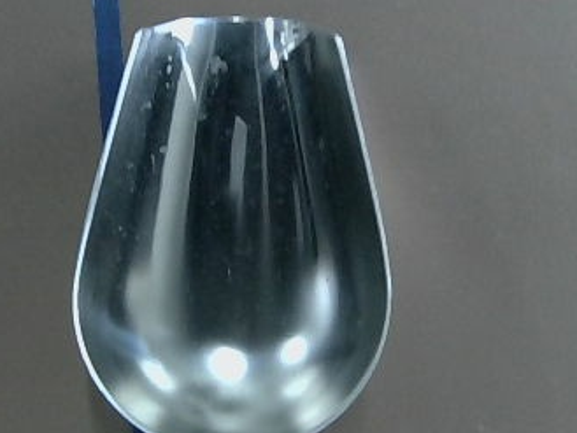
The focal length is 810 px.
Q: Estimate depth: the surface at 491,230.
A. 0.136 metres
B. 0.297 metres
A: B
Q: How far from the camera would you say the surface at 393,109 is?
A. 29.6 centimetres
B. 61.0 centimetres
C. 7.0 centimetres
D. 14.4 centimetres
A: A
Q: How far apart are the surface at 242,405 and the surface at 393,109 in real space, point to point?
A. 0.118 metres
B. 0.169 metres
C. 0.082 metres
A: A
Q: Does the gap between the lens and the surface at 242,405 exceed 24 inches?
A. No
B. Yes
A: A
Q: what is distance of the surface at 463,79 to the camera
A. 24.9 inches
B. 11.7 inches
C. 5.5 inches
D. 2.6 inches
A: B
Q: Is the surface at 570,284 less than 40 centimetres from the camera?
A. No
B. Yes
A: B
